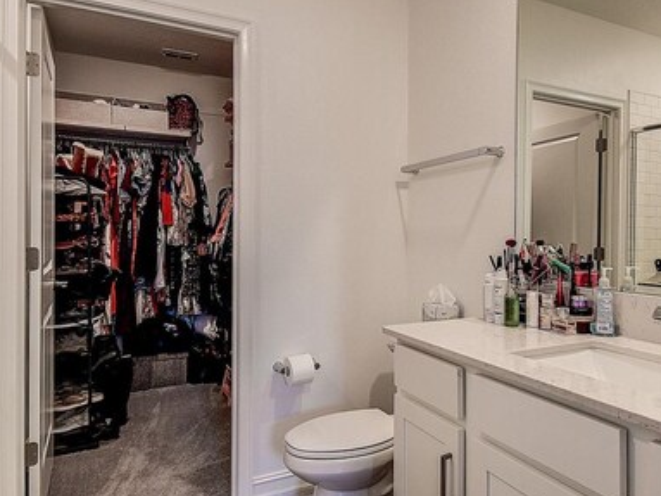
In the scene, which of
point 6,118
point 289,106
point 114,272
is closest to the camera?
point 6,118

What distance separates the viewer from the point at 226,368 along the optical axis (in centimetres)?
346

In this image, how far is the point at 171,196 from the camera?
382cm

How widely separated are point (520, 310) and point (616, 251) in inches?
15.2

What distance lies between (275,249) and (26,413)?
1.11 metres

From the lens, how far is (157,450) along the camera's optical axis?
2.80 metres

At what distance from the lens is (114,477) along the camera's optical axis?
8.26 feet

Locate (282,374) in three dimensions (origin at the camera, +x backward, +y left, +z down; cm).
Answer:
(-222, 20, 56)

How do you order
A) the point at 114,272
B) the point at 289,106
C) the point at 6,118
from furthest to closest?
the point at 114,272
the point at 289,106
the point at 6,118

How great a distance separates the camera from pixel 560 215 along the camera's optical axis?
1684 millimetres

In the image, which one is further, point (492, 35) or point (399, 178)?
point (399, 178)

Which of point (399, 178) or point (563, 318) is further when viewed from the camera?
point (399, 178)

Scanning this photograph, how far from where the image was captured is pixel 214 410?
11.0ft

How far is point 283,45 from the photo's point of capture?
2254mm

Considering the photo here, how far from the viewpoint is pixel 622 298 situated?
1468 mm

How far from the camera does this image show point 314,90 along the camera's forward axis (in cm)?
231

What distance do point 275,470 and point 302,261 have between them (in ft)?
3.08

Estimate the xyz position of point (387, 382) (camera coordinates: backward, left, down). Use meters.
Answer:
(-2.50, -0.30, 0.69)

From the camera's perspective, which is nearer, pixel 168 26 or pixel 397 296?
pixel 168 26

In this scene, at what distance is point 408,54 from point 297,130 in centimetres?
77

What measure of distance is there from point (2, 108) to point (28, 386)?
1023mm

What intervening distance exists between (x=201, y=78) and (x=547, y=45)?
3.02 m

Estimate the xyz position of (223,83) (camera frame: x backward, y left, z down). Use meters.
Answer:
(-4.10, 0.85, -1.35)
